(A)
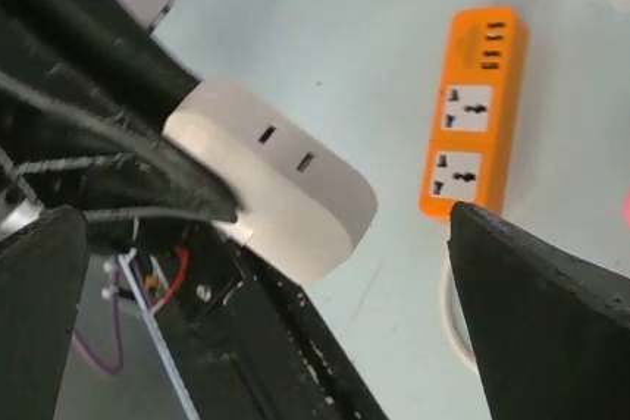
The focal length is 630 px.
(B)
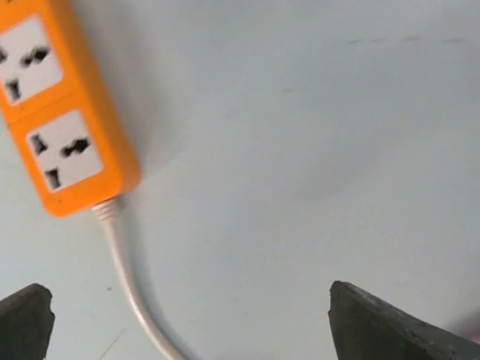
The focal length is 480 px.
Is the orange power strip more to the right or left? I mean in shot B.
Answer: Left
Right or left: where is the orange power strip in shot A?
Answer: Right
